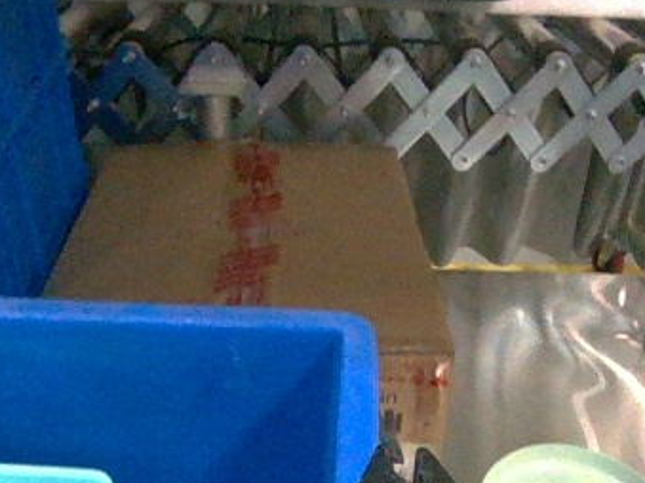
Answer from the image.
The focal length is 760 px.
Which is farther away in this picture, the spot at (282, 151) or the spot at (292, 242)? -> spot at (282, 151)
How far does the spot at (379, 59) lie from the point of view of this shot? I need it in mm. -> 1005
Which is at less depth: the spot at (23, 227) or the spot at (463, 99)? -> spot at (23, 227)
